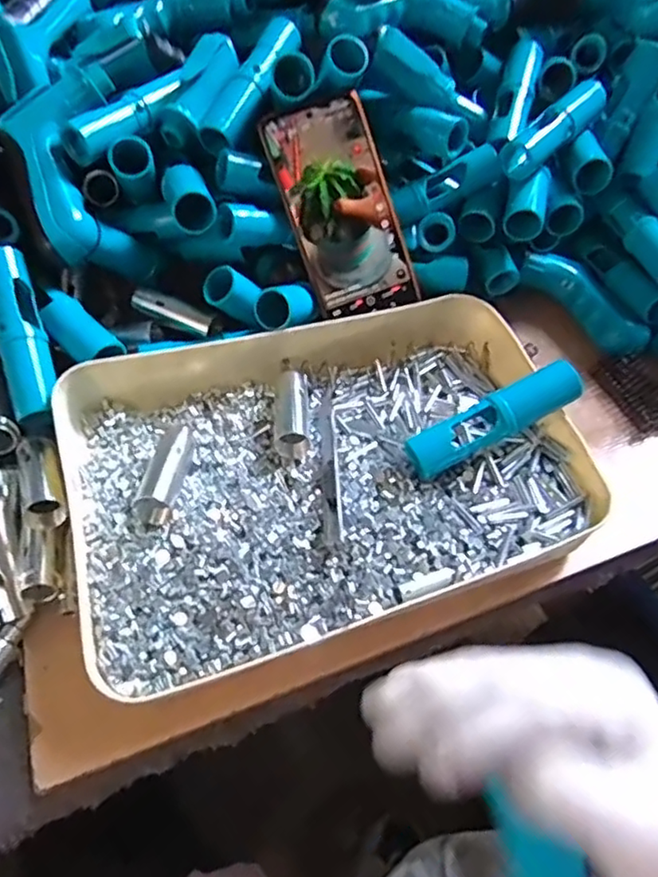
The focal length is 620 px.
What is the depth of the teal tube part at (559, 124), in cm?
49.9
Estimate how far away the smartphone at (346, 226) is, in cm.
46.6
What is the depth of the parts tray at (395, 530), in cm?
40.9
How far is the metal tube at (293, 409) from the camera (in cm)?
43.7
